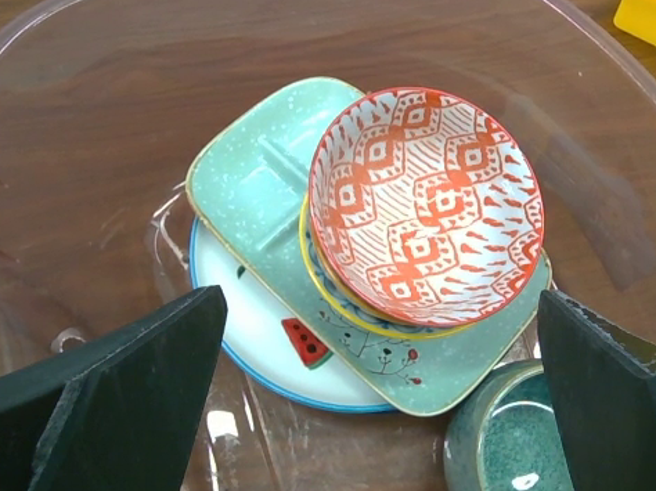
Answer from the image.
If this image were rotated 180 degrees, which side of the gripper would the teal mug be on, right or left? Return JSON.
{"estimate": "left"}

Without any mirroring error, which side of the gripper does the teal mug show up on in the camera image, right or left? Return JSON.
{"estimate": "right"}

